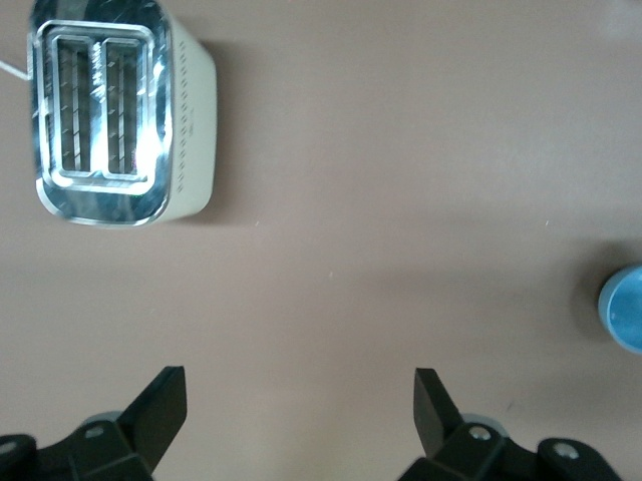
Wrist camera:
Looking through the camera, pixel <610, 113> is about 56cm away.
From the lens, pixel <136, 174> is about 43cm away.
Looking through the camera, pixel <548, 145> is about 57cm away.
The segment joining pixel <592, 298> and pixel <466, 324> has a length of 20cm.
Pixel <391, 15> has a depth from the camera of 55cm.
The camera depth at pixel <466, 324> is 62cm.
